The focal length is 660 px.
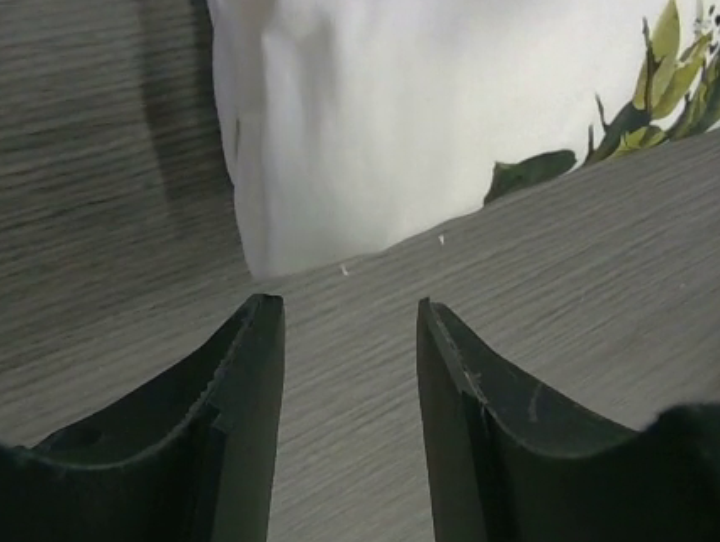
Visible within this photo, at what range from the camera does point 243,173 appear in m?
0.13

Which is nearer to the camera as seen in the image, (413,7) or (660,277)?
(413,7)

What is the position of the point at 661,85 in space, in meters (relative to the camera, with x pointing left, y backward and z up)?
(-0.082, -0.176, 0.051)

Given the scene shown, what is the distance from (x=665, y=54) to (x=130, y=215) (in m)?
0.14

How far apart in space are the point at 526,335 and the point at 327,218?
12.9 cm

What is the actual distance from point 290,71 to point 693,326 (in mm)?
256

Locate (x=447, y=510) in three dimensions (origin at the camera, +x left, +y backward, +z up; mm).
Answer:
(-14, -104, -37)

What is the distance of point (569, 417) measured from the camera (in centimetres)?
8.0

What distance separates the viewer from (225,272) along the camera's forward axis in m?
0.17

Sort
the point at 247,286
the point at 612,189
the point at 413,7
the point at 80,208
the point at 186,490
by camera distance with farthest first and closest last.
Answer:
the point at 612,189
the point at 247,286
the point at 80,208
the point at 413,7
the point at 186,490

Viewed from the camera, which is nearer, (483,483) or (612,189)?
(483,483)

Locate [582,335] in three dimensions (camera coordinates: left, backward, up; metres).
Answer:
(-0.087, -0.260, -0.025)

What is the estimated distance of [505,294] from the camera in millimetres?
227

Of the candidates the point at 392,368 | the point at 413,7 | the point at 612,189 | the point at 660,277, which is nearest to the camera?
the point at 413,7

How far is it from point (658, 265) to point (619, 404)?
0.06 m

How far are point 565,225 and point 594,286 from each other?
3.5 centimetres

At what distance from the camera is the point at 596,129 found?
0.17 m

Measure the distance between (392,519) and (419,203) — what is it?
0.444 feet

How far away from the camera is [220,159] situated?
0.16 meters

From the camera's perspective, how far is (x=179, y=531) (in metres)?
0.07

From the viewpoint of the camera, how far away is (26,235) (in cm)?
13.9

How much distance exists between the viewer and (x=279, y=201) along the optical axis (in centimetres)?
13.1

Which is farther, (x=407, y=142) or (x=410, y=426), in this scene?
(x=410, y=426)
